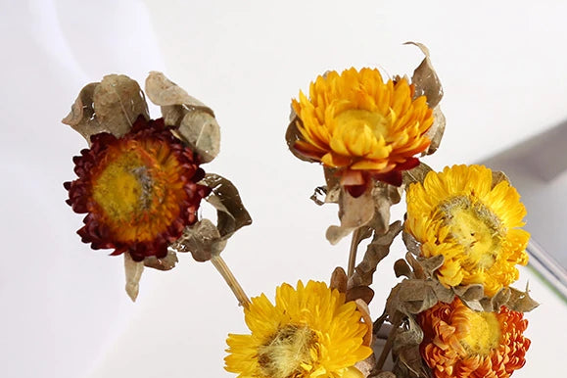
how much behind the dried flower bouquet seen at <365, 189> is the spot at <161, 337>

362 mm

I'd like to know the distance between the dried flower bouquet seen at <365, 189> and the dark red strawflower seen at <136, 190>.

69 mm

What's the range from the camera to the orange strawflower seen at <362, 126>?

507 mm

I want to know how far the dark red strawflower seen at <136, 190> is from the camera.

516 mm

